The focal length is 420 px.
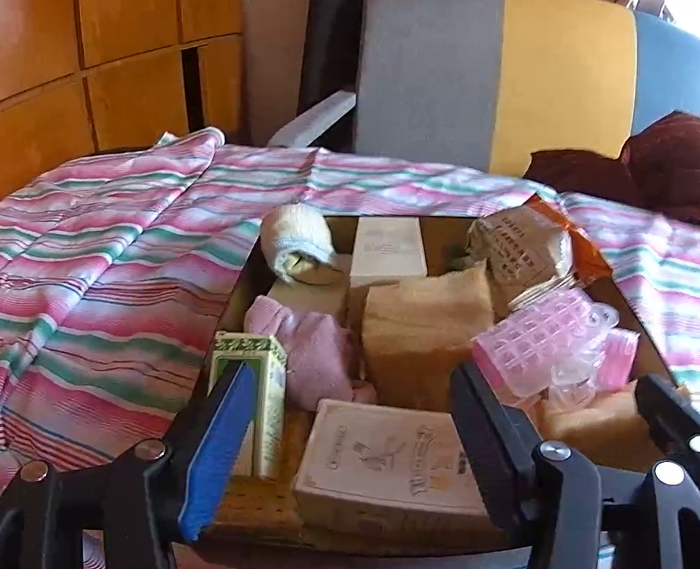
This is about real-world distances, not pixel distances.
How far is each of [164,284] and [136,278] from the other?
4.4cm

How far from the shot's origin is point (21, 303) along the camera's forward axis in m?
0.299

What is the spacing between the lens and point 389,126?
1.048m

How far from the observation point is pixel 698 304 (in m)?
0.324

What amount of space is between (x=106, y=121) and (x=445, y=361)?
94.7cm

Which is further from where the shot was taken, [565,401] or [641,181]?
[641,181]

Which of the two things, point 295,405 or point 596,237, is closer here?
point 295,405

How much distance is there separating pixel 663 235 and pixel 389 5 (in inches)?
35.35

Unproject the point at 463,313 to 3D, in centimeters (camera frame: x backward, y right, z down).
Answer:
(-22.5, 6.3, 1.7)

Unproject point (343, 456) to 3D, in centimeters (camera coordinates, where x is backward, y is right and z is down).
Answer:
(-17.0, -0.3, 7.5)

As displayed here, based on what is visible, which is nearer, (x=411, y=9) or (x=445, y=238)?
(x=445, y=238)

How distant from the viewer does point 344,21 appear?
1.025 meters

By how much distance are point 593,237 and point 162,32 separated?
1096 millimetres

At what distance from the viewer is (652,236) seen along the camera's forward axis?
1.364 feet

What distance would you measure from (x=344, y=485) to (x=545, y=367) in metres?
0.103

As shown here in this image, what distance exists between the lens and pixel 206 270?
36.2 cm

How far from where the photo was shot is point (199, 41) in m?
1.040

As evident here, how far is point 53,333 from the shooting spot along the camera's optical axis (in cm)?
29.2

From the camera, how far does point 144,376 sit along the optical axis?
0.264m

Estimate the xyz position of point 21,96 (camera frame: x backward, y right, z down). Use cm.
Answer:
(-54.3, -62.6, -34.2)

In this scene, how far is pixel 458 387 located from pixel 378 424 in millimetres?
85

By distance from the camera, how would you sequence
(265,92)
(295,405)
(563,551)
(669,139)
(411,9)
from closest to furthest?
(563,551) → (295,405) → (669,139) → (411,9) → (265,92)

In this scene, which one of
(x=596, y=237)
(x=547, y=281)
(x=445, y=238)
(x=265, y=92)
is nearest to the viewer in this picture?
(x=547, y=281)
